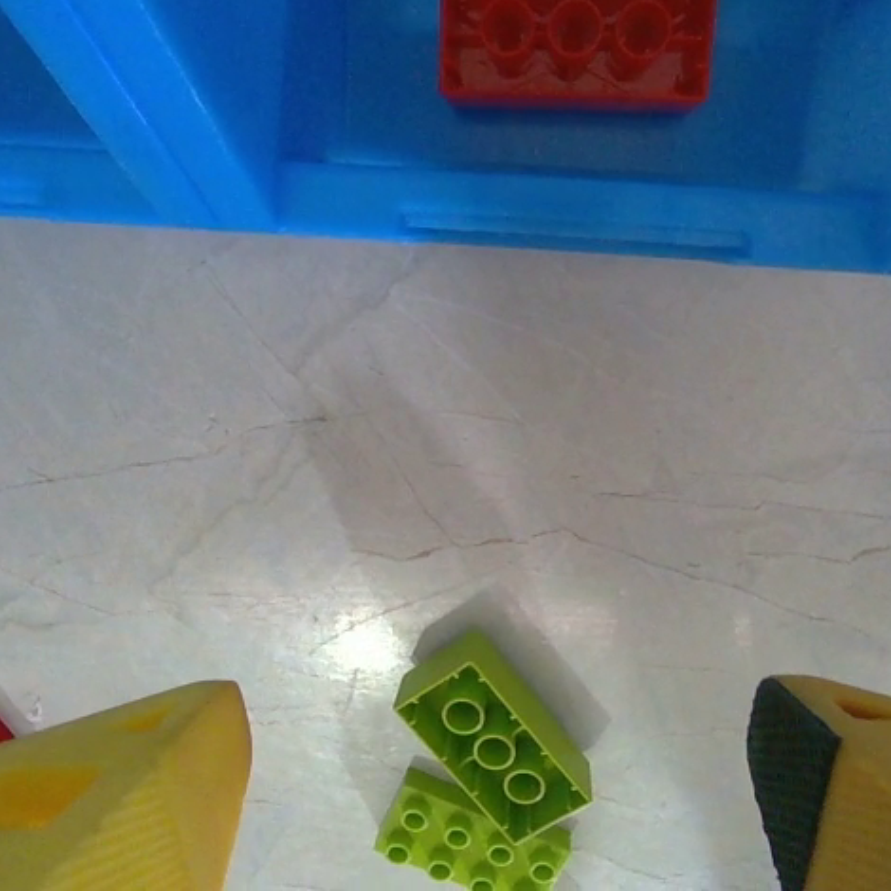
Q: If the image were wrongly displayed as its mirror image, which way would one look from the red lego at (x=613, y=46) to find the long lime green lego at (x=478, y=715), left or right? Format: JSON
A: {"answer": "right"}
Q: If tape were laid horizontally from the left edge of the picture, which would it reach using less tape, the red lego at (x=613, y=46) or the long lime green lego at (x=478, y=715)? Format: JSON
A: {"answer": "the long lime green lego"}
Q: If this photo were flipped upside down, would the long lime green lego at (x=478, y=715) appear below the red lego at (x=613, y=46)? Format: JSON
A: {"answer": "no"}
